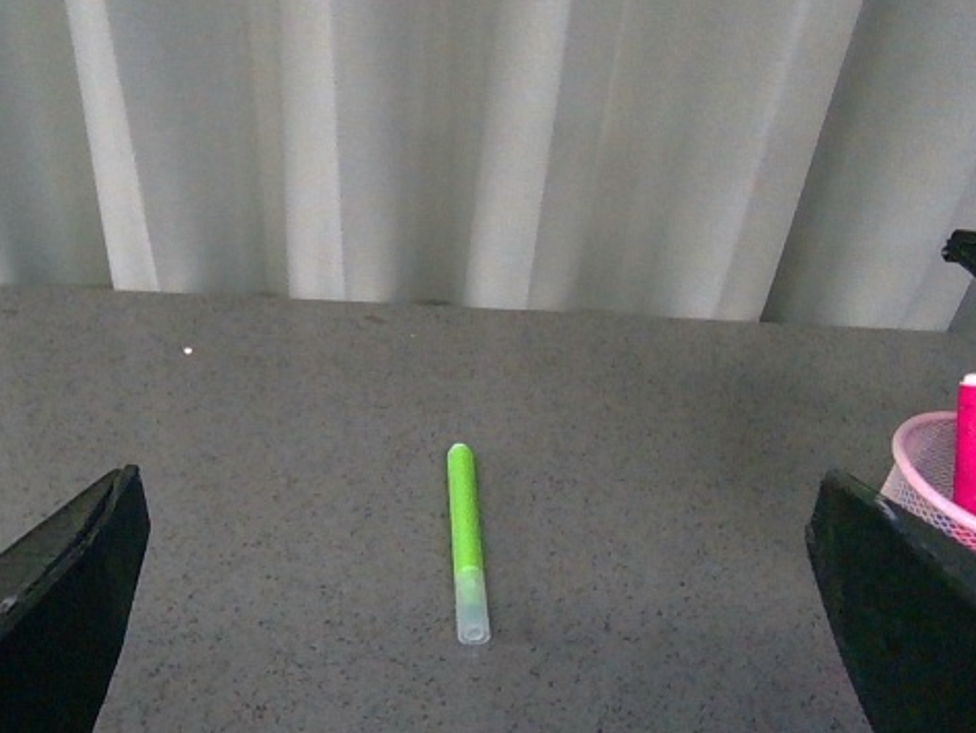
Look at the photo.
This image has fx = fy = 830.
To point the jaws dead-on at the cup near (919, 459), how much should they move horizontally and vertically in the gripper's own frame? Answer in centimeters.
Right 24 centimeters; down 18 centimeters.
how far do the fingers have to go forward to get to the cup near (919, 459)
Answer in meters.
Roughly 0.23 meters.
